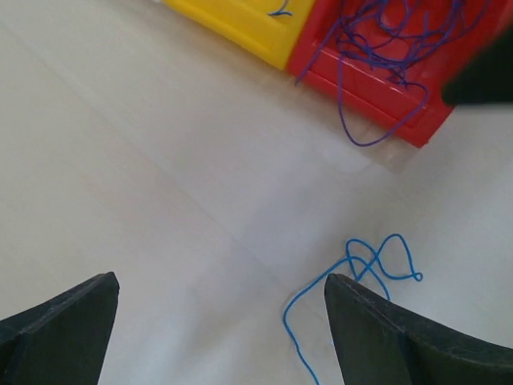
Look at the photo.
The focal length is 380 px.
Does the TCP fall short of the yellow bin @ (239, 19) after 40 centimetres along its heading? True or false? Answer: False
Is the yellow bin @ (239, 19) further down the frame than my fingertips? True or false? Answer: False
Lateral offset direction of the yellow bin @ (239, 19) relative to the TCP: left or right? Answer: right
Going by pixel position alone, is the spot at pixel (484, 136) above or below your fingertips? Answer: Above
